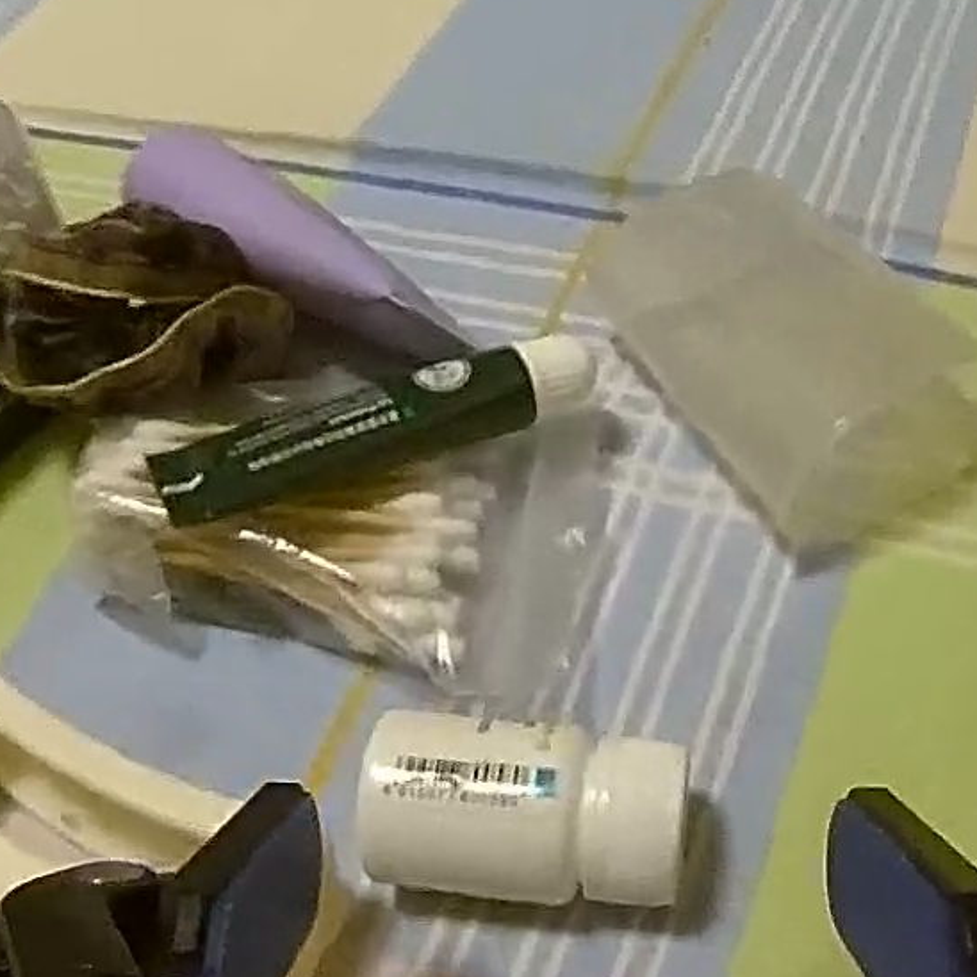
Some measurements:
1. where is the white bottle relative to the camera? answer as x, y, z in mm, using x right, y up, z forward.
(-13, -45, 189)
